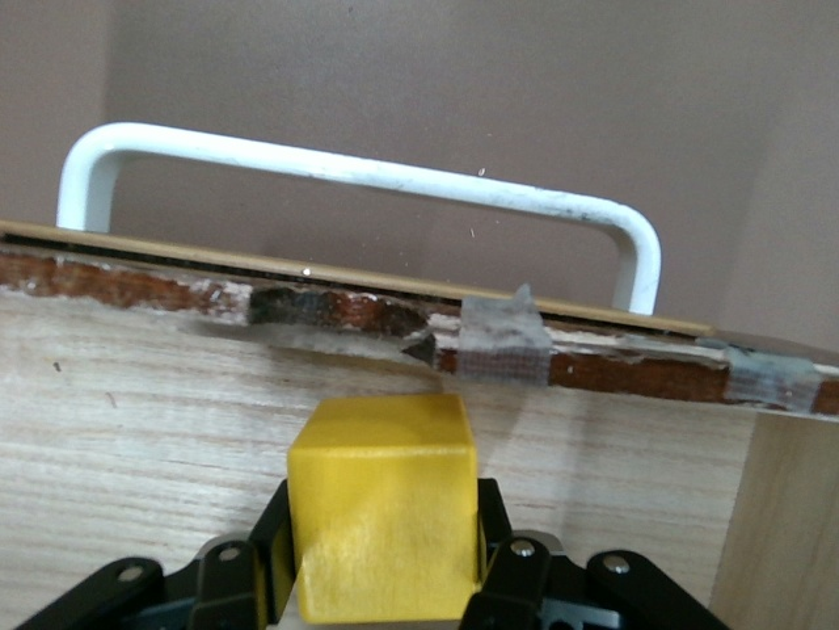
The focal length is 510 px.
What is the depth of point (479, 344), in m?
0.108
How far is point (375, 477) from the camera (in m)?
0.130
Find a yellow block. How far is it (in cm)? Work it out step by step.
Pixel: (383, 504)
Edges: (290, 510), (478, 506)
Span in the image = sqrt((478 - 290)**2 + (510 - 506)**2) = 188 px
Real span ~ 4.9 cm
Depth = focal length * real span / span in the image = 510 * 4.9 / 188 = 13.3 cm
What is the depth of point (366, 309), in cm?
12.1
